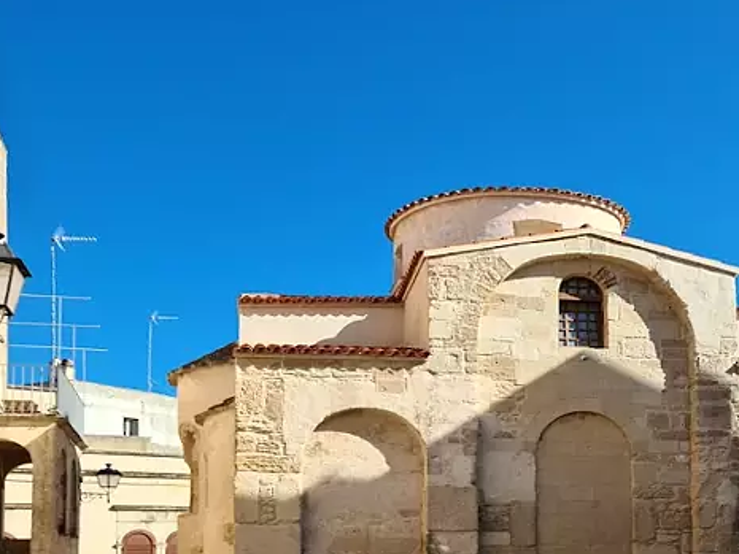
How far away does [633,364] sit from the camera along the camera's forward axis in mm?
15966

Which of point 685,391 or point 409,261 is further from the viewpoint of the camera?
point 409,261

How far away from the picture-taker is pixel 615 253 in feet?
52.5

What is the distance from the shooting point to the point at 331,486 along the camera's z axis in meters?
14.9

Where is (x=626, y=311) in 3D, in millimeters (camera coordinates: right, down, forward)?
(3941, 533, 16106)

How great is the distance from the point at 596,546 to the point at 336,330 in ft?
17.3

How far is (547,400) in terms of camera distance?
15574mm

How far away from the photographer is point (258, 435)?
14.7m

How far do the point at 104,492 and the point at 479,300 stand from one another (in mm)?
17829

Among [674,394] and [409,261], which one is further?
[409,261]

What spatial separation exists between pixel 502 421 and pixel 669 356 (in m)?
2.89

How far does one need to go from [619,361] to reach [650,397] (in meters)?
0.74

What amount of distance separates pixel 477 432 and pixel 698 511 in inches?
142

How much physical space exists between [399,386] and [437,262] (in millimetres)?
1921

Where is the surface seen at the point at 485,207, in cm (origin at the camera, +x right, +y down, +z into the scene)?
(205, -123, 1874)

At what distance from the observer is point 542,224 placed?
1863 cm

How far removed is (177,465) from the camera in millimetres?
32231

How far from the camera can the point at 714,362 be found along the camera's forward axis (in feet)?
52.7

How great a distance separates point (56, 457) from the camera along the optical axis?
16403 mm

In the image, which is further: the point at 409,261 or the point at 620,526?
the point at 409,261

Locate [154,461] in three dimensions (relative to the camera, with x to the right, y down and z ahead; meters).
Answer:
(-6.38, 5.50, 31.91)
